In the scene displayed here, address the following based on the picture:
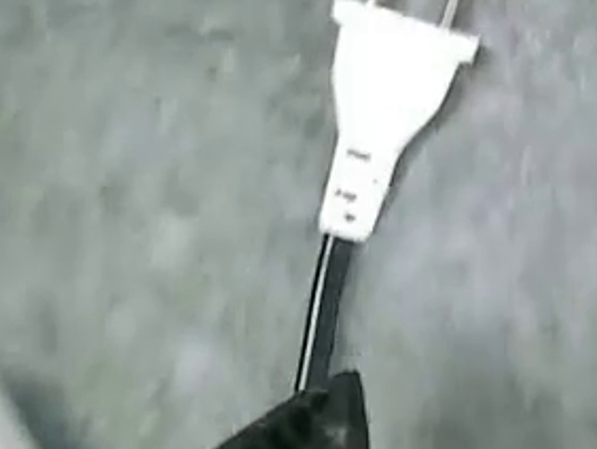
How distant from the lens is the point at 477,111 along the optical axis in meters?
0.177

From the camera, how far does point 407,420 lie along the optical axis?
0.184m

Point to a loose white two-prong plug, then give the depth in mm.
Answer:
[390,77], 169 mm

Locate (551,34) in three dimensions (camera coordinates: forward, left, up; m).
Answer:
(0.177, -0.047, 0.036)

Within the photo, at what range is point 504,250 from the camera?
0.182 m

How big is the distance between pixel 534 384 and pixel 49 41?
109 mm

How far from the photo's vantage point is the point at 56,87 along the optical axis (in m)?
0.170

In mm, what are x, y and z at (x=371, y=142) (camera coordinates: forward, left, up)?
(171, -13, 15)

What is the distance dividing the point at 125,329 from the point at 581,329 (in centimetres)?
8.7

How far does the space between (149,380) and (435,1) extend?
0.283 feet

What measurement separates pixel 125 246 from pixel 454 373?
0.066m

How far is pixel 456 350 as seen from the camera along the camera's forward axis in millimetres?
184

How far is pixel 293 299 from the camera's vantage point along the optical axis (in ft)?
0.588

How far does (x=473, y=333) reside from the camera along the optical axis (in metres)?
0.184

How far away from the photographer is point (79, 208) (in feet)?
0.568
